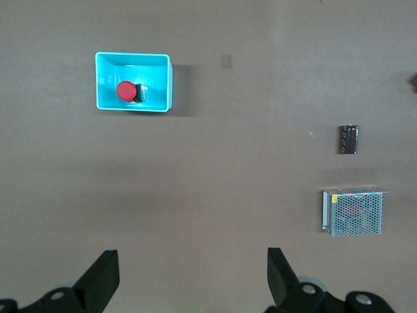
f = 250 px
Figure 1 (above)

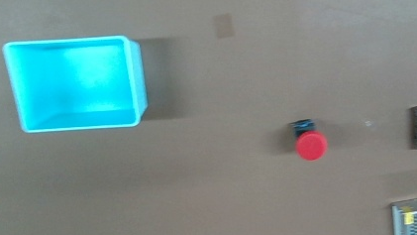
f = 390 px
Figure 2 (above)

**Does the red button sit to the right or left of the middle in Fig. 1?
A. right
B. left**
B.

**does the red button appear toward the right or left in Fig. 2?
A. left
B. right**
B.

